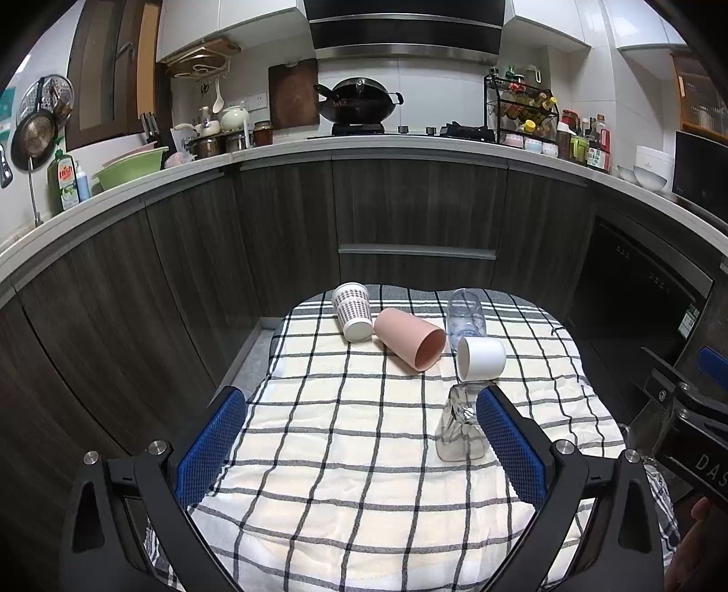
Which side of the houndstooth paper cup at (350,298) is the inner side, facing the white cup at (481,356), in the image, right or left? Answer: Right.
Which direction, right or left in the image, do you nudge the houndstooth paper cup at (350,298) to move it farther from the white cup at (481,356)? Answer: Left.
